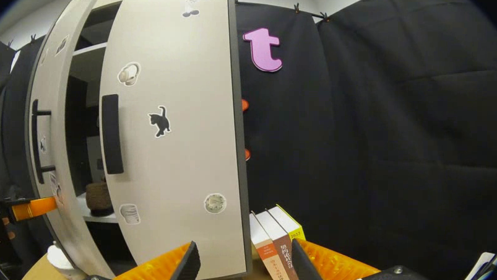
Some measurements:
1. Which is the closer of the two, point <315, 48> or point <360, 37>?
1: point <360, 37>
2: point <315, 48>
1: point <360, 37>
2. Next: point <201, 145> or point <305, 102>, which is closer to the camera?
1: point <201, 145>
2: point <305, 102>
1: point <201, 145>
3. Checking: how far is point <264, 251> from my camera right now?
1: 23 centimeters
2: 61 centimeters
3: 37 centimeters
3: 37 centimeters
4. is the camera less than 100 centimeters away from point <80, 117>
1: No
2: Yes
2: Yes
5. Roughly how far is point <80, 117> from point <136, 33> in the actual scene?
1: 88 centimeters
2: 43 centimeters
3: 377 centimeters
4: 183 centimeters
2: 43 centimeters
6. Is point <136, 33> less than 20 centimeters from the camera?
1: No
2: Yes
1: No
